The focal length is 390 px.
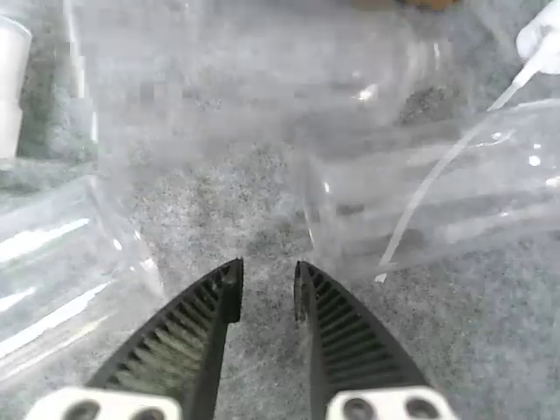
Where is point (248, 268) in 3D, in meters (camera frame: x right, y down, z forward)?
(-0.014, 0.020, 0.138)

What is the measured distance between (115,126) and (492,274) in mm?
146

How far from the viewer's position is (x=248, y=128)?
0.466ft

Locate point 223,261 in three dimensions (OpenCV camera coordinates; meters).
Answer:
(-0.022, 0.018, 0.137)

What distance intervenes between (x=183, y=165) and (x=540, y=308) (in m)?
0.141

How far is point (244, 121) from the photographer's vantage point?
0.466 feet

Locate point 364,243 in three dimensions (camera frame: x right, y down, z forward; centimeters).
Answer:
(2.8, 1.2, 14.3)

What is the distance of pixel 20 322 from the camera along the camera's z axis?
128 millimetres

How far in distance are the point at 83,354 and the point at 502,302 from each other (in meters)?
0.148

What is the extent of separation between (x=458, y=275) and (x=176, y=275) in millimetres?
101

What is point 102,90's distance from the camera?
13.9 cm

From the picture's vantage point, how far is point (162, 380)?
8.3cm

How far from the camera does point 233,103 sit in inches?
5.60

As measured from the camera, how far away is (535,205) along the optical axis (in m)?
0.151

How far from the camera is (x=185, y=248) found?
0.136 metres

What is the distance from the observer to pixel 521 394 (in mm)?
145

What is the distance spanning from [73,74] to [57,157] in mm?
30

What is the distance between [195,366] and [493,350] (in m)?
0.113
